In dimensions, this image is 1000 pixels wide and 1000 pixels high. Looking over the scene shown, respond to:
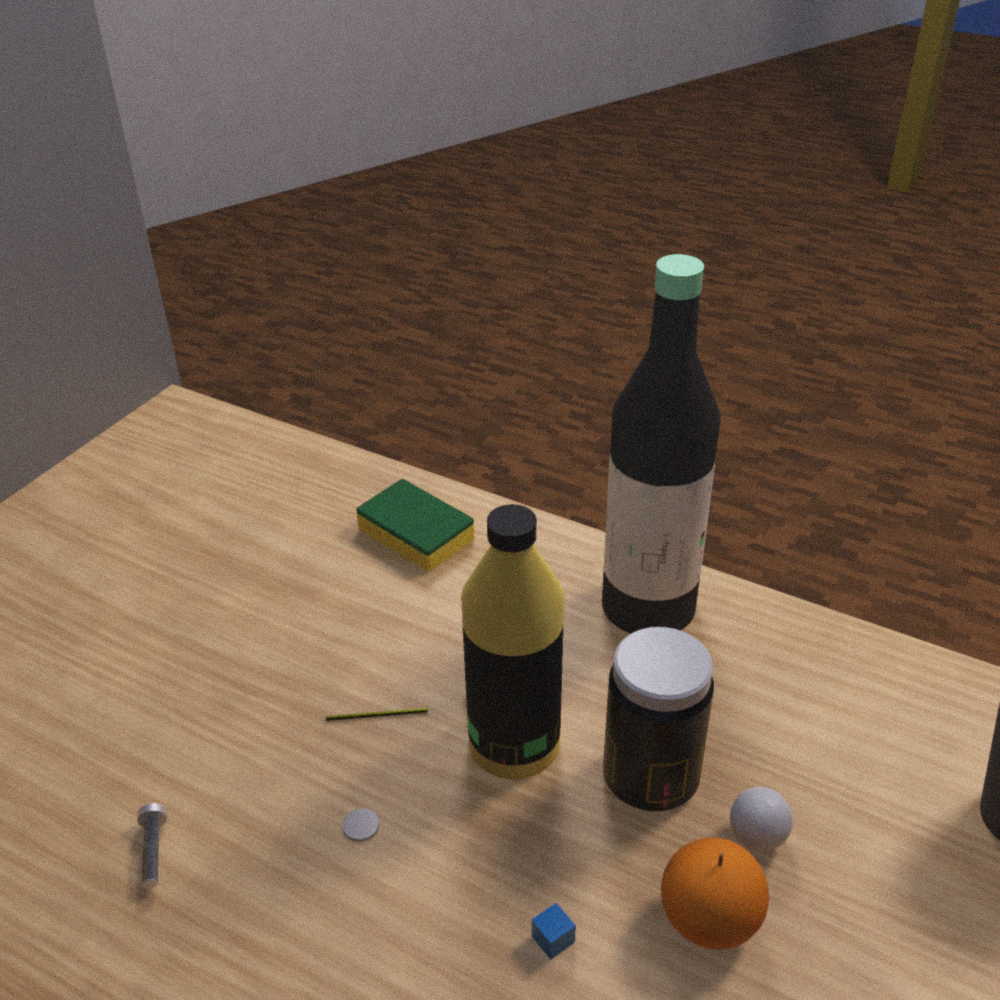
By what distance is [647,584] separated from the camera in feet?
2.76

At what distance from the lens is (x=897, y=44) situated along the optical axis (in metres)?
4.38

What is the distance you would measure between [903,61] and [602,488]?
290.1 centimetres

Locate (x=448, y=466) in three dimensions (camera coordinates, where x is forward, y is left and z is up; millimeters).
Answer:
(2281, 105, 68)

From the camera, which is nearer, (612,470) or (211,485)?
(612,470)

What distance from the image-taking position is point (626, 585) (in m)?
0.85

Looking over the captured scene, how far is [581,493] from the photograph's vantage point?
220.5cm

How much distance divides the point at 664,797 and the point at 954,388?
2008 mm

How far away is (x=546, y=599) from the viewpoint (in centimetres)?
68.7

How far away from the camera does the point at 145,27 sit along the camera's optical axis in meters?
2.90

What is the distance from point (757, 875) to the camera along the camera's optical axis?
65.4 cm

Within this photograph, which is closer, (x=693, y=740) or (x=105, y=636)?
(x=693, y=740)

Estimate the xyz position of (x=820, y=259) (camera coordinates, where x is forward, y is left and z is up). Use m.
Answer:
(2.968, -0.851, 0.638)

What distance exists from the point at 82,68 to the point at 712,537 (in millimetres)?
1435

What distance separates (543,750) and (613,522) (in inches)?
6.98

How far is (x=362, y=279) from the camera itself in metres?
2.92

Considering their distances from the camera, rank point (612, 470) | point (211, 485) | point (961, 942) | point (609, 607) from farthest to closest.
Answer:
point (211, 485) → point (609, 607) → point (612, 470) → point (961, 942)
